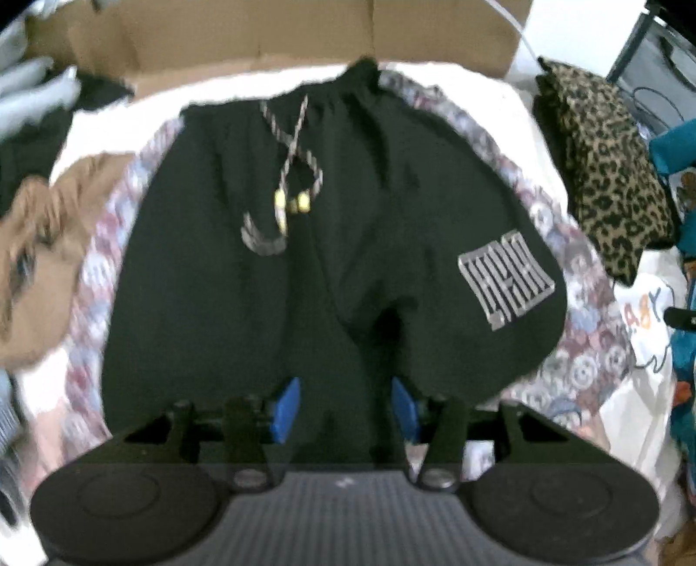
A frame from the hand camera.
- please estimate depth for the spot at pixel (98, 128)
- about 37.5 centimeters
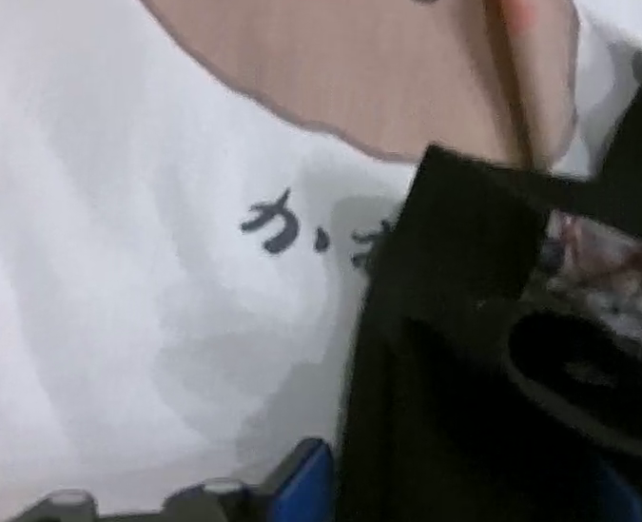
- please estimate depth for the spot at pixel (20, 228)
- about 16.4 centimeters
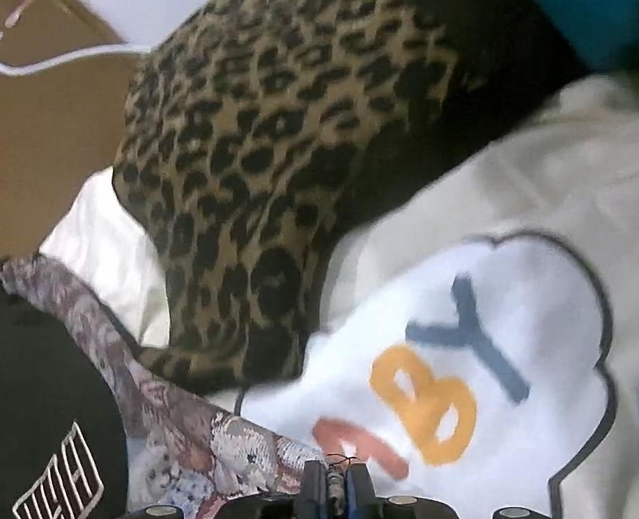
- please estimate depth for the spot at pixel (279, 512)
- about 9.3 centimeters
